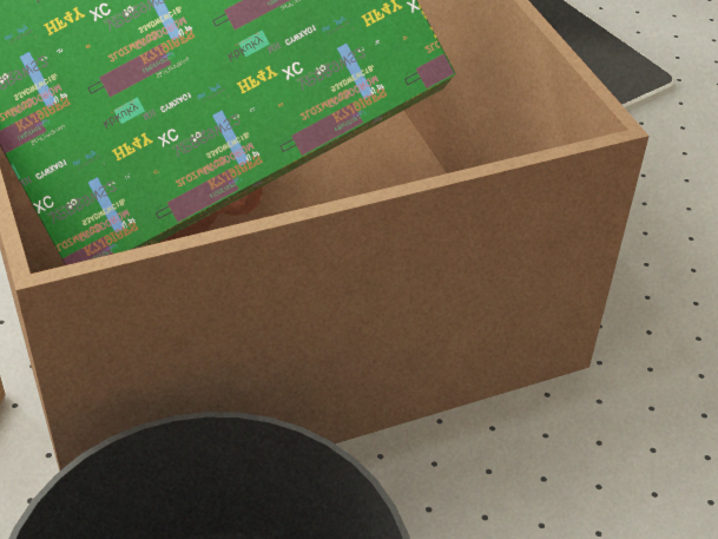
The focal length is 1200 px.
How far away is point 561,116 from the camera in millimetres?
634

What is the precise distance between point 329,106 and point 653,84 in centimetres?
37.4

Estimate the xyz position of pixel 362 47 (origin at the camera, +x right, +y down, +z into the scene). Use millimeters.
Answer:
(2, -109, 587)

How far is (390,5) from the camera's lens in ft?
1.92

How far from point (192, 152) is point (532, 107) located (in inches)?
7.73

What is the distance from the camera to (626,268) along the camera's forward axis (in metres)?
0.75

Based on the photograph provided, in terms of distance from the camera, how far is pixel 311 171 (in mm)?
803

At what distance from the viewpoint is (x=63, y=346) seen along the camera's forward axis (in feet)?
1.70

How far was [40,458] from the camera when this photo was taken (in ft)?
2.08

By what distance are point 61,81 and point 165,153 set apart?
0.06m

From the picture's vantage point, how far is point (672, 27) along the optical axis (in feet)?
3.10

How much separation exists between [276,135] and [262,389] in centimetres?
12.6

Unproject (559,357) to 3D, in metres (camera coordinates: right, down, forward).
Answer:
(0.113, 0.050, 0.674)

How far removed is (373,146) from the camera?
32.44 inches

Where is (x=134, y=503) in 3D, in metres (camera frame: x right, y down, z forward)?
(-0.106, 0.110, 0.563)

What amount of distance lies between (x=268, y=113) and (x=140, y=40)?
0.07 m

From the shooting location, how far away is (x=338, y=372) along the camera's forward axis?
606 millimetres

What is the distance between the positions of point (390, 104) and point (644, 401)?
230mm
